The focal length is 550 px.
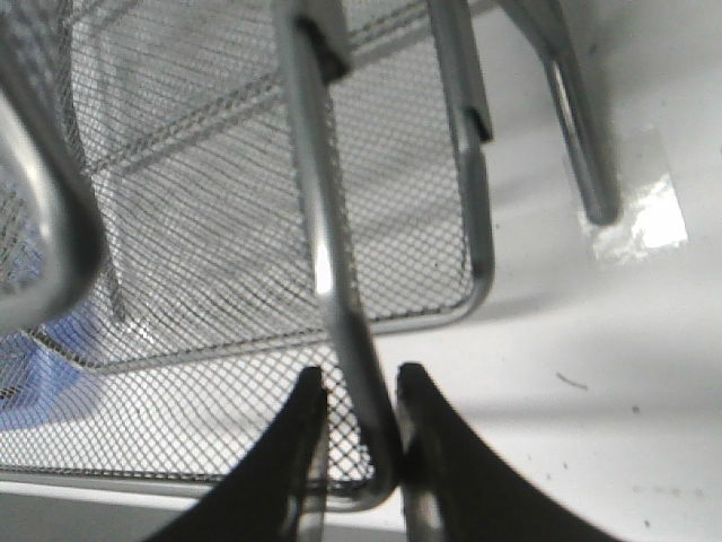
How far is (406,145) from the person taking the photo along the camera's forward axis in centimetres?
22.7

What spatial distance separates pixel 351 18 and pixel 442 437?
0.200 m

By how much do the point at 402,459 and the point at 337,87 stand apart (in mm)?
184

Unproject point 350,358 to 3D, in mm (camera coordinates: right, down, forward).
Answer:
(-1, 17, 92)

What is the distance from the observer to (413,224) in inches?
8.95

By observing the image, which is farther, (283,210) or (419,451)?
(283,210)

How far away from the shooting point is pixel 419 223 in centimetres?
22.6

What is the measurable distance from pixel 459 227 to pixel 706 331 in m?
0.087

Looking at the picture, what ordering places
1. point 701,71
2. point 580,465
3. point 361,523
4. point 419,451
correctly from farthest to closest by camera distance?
point 361,523 → point 580,465 → point 701,71 → point 419,451

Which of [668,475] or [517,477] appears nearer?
[517,477]

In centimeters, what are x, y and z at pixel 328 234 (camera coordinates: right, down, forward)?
(-0.4, -0.4, 8.7)

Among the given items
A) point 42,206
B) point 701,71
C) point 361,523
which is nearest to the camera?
point 42,206

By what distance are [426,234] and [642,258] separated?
3.06 inches

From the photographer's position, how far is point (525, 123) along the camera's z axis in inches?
7.90

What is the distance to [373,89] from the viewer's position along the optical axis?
23.5cm

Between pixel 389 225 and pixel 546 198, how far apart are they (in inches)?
2.56

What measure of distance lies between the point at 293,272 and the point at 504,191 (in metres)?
0.105

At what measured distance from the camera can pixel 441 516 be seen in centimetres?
6.5

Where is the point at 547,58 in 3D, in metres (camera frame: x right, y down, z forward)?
(0.061, -0.064, 0.179)

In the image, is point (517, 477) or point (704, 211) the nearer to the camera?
point (517, 477)

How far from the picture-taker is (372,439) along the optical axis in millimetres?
94

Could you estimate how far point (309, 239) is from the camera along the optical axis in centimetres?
8.8

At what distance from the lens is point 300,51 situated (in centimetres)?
8.4
